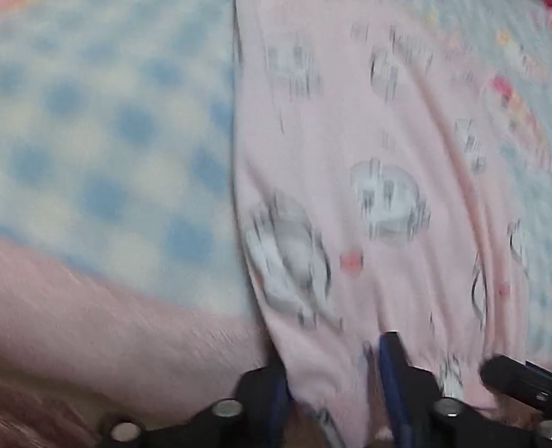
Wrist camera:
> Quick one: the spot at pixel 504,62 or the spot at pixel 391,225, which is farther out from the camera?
The spot at pixel 504,62
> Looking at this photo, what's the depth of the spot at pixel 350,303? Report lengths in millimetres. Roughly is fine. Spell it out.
One hundred eighteen millimetres
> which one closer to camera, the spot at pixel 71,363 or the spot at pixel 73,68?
The spot at pixel 71,363
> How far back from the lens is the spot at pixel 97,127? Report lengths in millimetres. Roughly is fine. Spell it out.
One hundred one millimetres
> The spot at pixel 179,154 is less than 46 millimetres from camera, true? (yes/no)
No
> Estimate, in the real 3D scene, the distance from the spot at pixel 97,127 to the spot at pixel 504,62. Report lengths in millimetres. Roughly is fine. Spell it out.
Five hundred ninety-five millimetres
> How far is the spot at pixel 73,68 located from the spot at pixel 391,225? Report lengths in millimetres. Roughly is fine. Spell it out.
One hundred forty-six millimetres
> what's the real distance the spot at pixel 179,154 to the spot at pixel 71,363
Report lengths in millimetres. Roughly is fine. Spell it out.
Seventy-four millimetres
